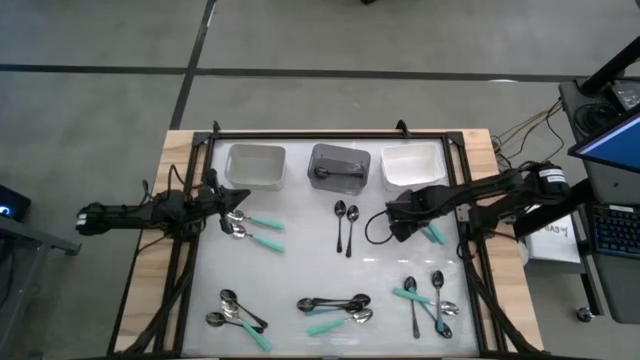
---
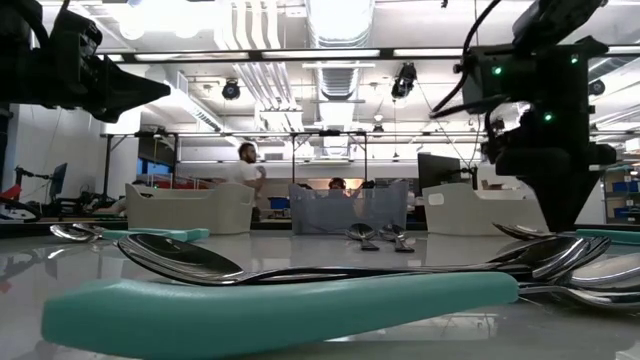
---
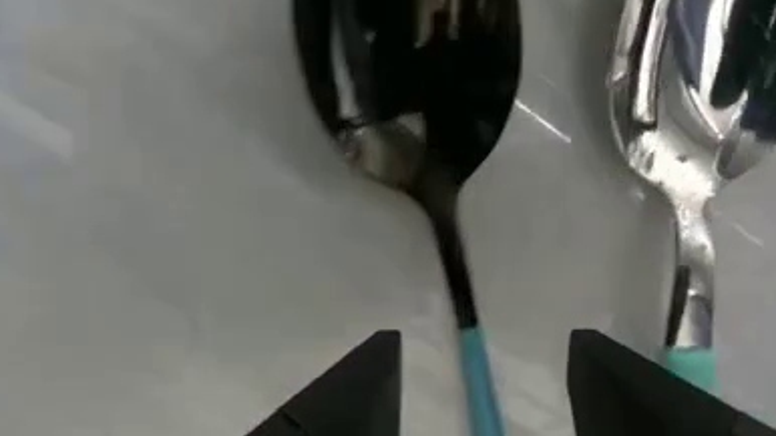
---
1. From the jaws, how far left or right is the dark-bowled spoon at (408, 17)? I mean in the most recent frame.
left by 1.5 centimetres
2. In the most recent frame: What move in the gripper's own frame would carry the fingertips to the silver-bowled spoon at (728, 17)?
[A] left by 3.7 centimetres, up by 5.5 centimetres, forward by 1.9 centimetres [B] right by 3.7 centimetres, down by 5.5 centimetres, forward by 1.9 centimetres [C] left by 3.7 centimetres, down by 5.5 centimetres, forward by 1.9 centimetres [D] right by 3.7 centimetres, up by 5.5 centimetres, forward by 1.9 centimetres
D
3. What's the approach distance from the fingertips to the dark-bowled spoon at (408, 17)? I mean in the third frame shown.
0.9 centimetres
